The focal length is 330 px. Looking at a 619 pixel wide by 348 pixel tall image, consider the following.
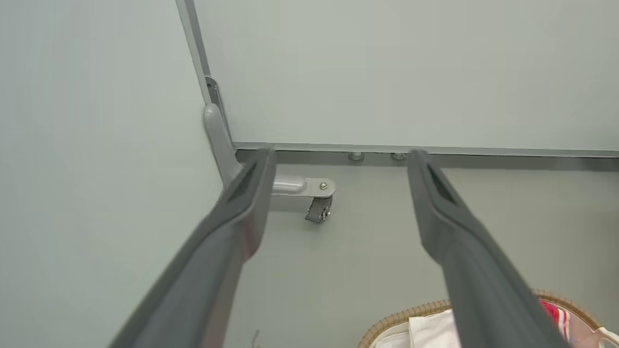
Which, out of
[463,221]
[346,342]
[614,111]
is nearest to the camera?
[463,221]

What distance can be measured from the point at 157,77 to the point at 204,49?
217 millimetres

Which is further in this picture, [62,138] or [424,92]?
[424,92]

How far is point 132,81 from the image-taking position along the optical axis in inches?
13.77

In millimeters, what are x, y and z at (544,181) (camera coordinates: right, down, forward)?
(534, 20, 718)

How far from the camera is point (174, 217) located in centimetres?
46.8

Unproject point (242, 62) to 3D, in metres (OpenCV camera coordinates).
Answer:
(-0.120, -0.203, 0.599)

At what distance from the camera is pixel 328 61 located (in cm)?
58.3

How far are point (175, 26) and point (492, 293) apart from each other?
470mm

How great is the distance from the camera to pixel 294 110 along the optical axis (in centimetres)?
66.2

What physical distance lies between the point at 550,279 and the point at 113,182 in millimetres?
673

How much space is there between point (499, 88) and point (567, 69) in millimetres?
122

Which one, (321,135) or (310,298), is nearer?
(310,298)

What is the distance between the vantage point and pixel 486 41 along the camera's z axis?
532 millimetres

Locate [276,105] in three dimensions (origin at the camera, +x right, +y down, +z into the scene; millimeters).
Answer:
(-63, -136, 658)

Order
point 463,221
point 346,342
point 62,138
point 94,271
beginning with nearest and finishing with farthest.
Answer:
1. point 463,221
2. point 62,138
3. point 94,271
4. point 346,342

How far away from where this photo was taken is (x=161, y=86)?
1.335ft

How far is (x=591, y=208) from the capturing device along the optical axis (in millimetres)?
657

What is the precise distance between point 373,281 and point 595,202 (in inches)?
20.68

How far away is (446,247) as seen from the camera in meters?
0.081

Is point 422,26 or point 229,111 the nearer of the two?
point 422,26

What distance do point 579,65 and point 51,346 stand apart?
81.4cm

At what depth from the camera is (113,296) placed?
1.151 ft
